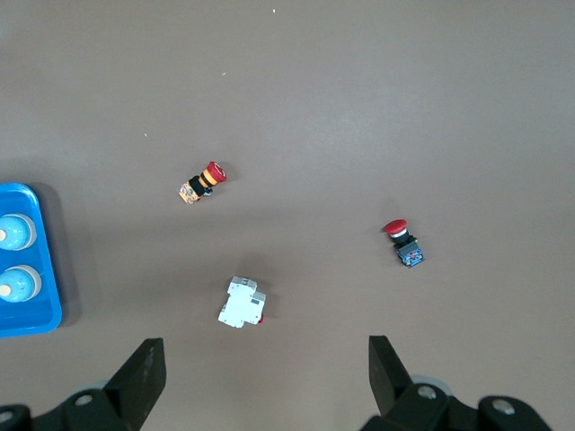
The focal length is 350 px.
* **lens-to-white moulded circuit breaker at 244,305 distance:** 58.9 centimetres
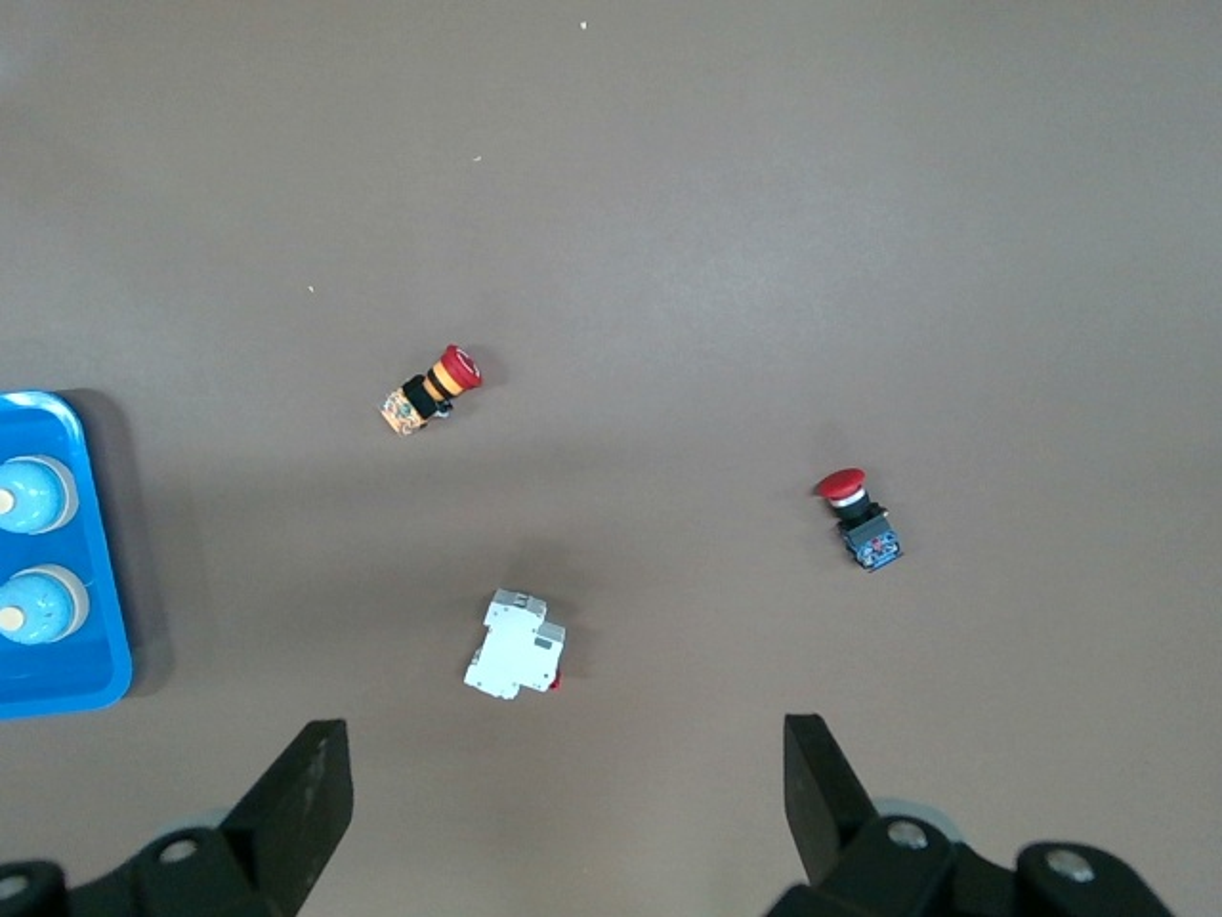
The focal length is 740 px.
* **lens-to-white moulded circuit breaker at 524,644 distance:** 58.8 centimetres
